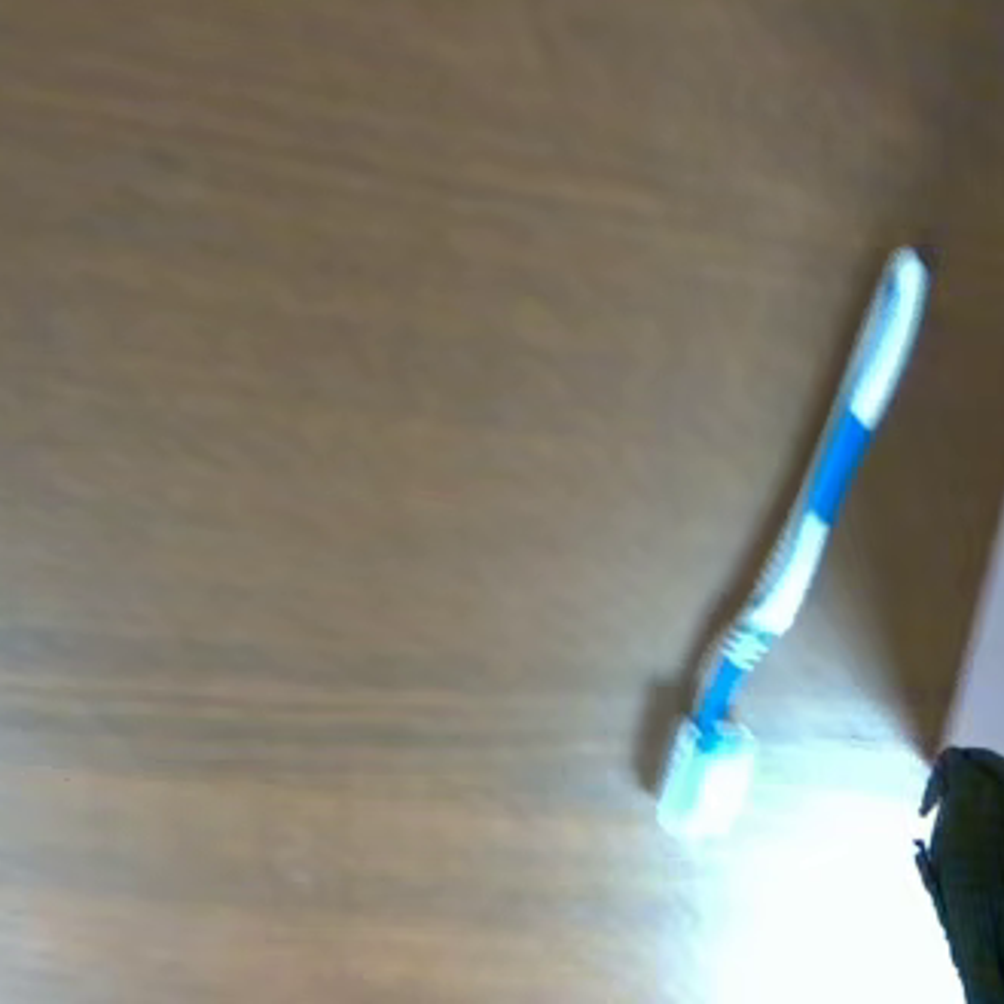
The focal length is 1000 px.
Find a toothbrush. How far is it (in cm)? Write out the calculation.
Pixel: (715, 749)
Edges: (684, 837), (903, 248)
Size in pixels = sqrt((903 - 684)^2 + (837 - 248)^2) = 628 px
Physical size: about 19.7 cm
Distance from the camera = focal length * physical size / size in pixels = 1000 * 19.7 / 628 = 31.4 cm
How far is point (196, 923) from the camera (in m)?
0.323
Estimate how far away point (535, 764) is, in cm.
31.8
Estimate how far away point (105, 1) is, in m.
0.260
